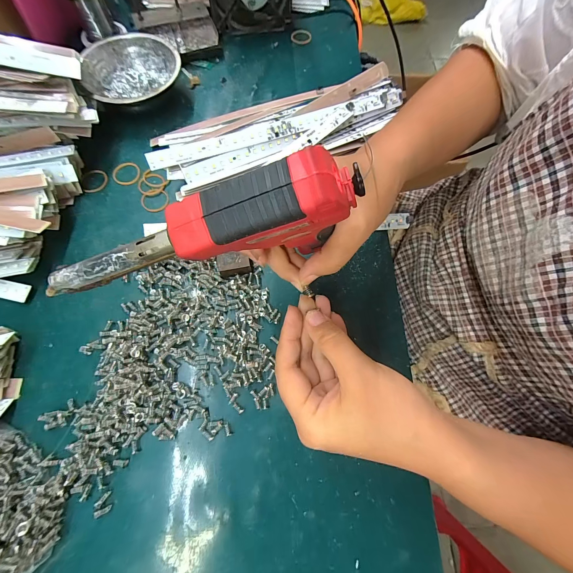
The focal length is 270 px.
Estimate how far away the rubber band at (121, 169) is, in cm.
32.9
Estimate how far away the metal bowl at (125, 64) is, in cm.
35.9
